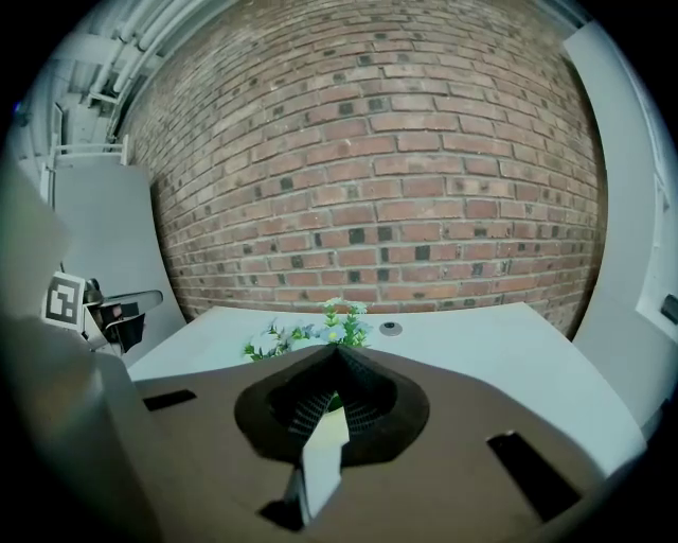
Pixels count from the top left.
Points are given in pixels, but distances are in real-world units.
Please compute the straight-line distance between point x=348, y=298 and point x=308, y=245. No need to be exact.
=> Close to 202mm.
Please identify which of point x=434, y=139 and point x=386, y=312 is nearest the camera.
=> It's point x=434, y=139.
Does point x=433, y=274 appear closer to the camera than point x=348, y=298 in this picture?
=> Yep.
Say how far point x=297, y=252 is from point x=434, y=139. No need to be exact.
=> 497mm
